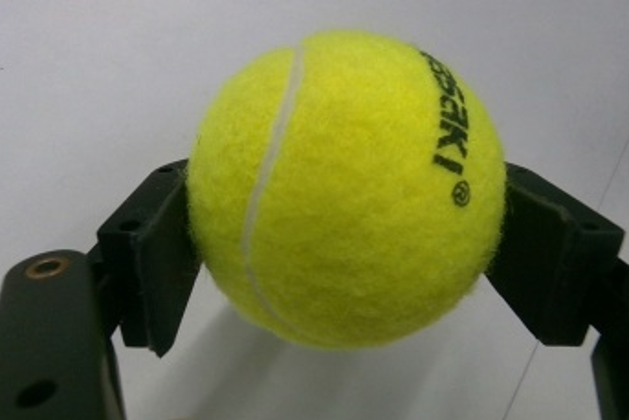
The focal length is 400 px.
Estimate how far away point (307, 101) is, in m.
0.067
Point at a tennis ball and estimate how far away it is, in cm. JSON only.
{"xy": [347, 169], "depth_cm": 6.4}
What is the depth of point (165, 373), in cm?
12.1
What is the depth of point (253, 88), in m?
0.073
